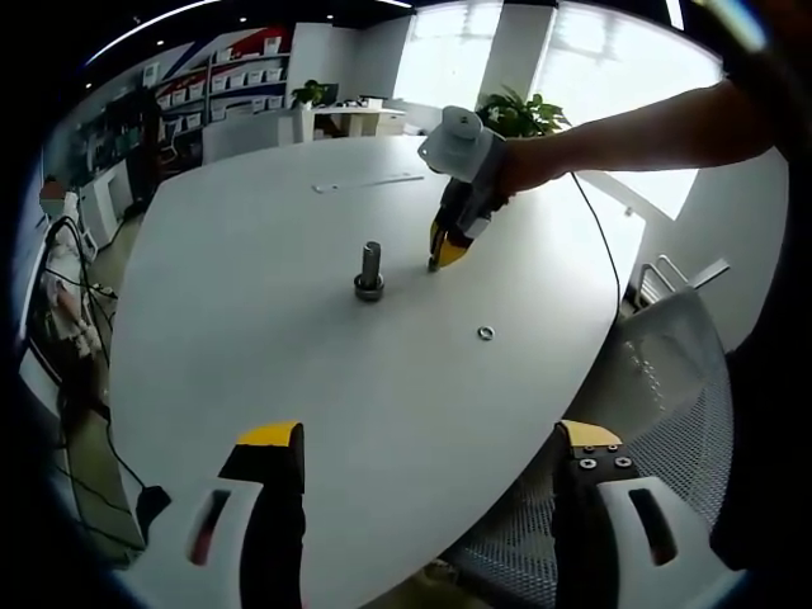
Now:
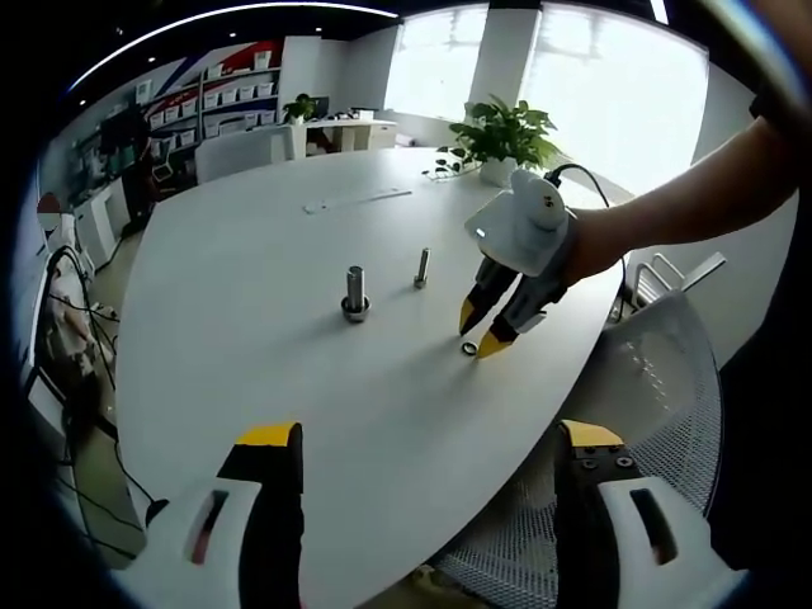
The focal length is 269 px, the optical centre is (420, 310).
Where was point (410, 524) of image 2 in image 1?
[423, 518]
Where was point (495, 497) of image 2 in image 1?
[511, 490]
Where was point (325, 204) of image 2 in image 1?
[335, 185]
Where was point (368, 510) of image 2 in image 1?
[378, 503]
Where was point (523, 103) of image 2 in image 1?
[537, 96]
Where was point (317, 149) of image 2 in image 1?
[324, 135]
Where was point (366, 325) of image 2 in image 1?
[379, 304]
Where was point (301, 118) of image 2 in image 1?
[309, 104]
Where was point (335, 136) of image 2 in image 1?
[343, 123]
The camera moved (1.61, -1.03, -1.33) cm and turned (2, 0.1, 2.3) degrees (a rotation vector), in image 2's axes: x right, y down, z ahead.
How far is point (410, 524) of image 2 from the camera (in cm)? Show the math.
Match in image 1: (423, 518)
Lens distortion: too large to triangulate
Estimated depth ≈ 16.5 cm
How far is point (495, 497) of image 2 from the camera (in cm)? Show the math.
Match in image 1: (511, 490)
Lens distortion: too large to triangulate
Estimated depth ≈ 18.9 cm
